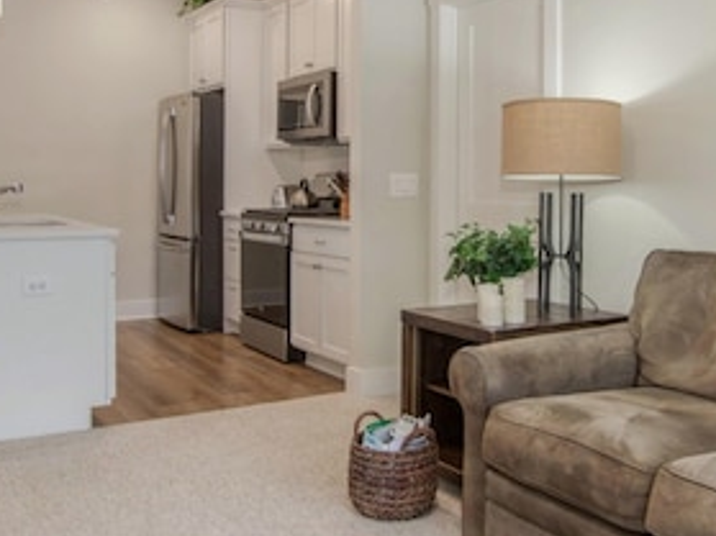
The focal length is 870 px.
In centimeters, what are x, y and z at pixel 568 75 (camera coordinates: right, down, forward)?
(89, -81, 356)

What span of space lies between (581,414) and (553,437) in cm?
12

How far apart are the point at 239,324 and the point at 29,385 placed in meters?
2.24

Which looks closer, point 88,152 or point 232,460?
point 232,460

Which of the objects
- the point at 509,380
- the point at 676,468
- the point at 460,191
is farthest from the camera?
the point at 460,191

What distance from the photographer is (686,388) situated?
2.58 m

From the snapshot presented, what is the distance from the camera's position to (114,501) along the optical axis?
3.12 meters

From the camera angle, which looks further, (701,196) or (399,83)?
(399,83)

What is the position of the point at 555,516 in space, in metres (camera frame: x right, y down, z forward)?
(0.50, 0.62, 2.23)

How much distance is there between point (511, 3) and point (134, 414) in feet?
8.50

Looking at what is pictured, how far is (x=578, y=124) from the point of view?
2.97 metres

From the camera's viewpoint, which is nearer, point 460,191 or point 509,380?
point 509,380

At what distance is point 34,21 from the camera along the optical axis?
6437mm

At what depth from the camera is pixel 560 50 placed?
358 cm

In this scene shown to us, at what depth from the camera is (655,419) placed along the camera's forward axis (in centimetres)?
222

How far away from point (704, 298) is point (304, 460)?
167cm

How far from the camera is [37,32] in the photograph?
6.46 m

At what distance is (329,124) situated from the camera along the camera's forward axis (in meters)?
5.15

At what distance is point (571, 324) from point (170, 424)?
192 cm

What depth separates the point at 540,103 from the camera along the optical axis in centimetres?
300

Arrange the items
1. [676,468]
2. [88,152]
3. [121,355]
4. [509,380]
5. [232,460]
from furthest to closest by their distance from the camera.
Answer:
1. [88,152]
2. [121,355]
3. [232,460]
4. [509,380]
5. [676,468]

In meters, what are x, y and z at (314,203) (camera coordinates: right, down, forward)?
(-0.28, -0.43, 5.77)

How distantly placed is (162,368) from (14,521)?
2.23m
